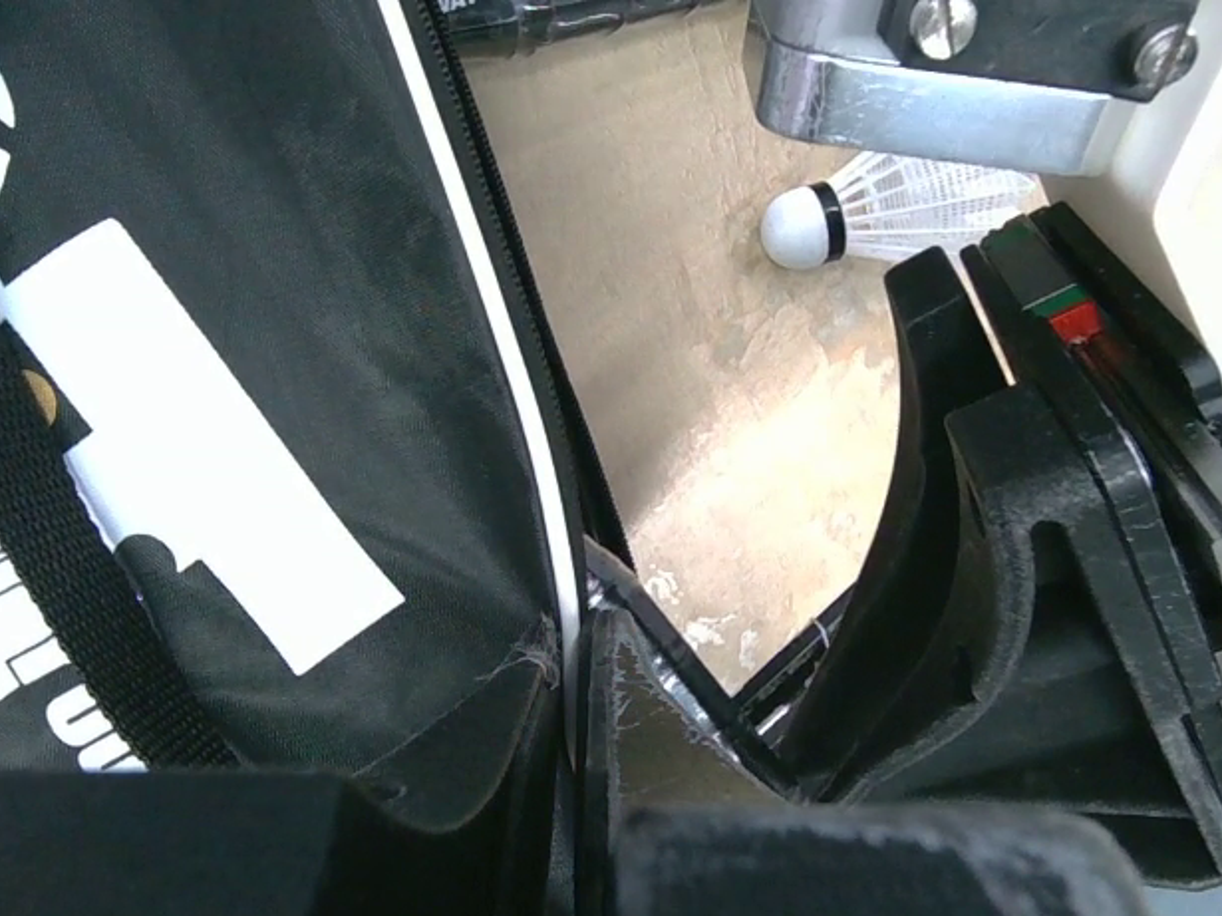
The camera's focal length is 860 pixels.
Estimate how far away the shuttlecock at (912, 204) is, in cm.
26.6
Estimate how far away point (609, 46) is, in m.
0.27
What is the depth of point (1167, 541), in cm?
9.6
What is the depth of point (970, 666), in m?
0.12
